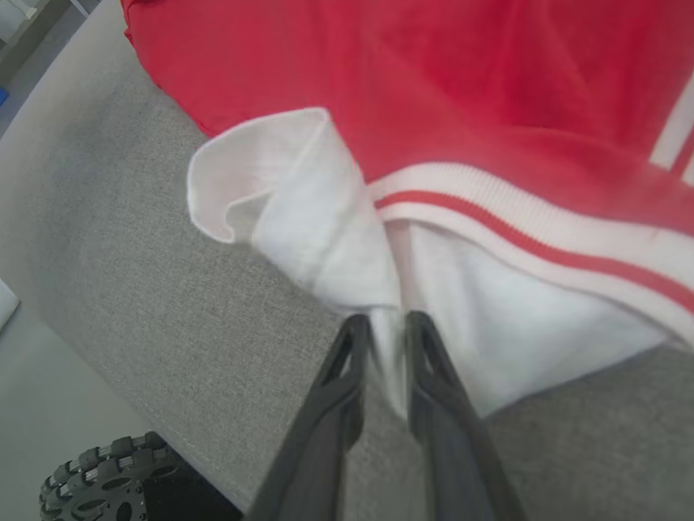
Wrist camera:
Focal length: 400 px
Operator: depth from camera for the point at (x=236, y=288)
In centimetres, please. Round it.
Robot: The depth is 20 cm.
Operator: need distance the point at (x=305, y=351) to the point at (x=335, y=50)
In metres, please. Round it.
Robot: Roughly 0.14 m in a straight line.
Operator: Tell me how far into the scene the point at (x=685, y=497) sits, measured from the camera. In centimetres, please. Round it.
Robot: About 9 cm from the camera.
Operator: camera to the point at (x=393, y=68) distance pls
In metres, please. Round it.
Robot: Maybe 0.17 m.
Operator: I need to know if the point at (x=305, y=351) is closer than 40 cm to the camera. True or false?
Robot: True.
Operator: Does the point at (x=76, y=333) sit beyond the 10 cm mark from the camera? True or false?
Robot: True.
